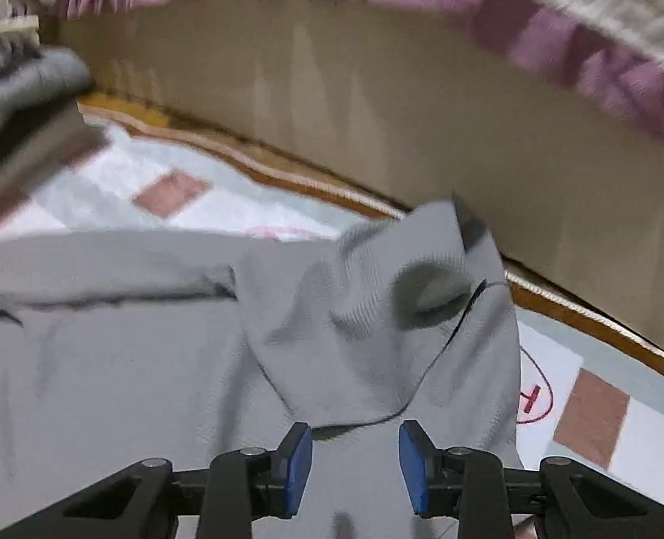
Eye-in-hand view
Q1. If I'm looking through this camera, how far away is the surface at (161, 447)?
A1. 9.2 inches.

Q2. Tell me the distance from the camera to the surface at (466, 26).
A2. 9.5 inches.

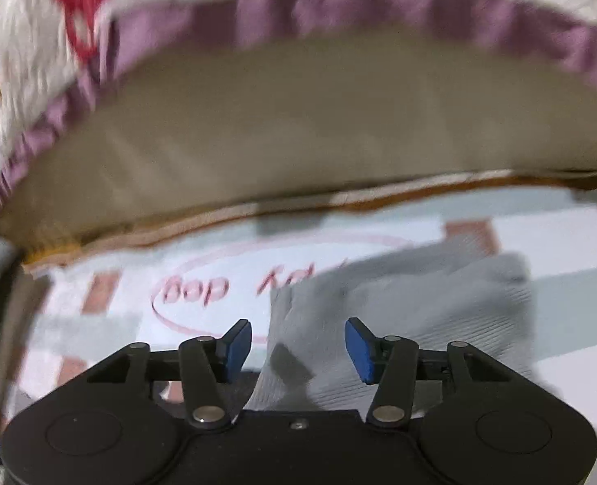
Q3. If I'm looking through this camera, how far away is the surface at (208, 40)?
A3. 7.0 inches.

Q4. Tell me the distance from the camera to the surface at (457, 196).
A4. 10.3 inches.

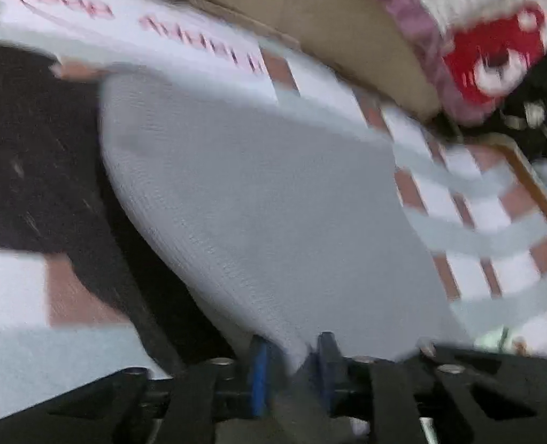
Q5. If I'm looking through this camera, how far away is the surface at (461, 100)?
A5. 25.9 inches.

Q6. Tell me the distance from the camera to the surface at (492, 243).
A6. 27.8 inches.

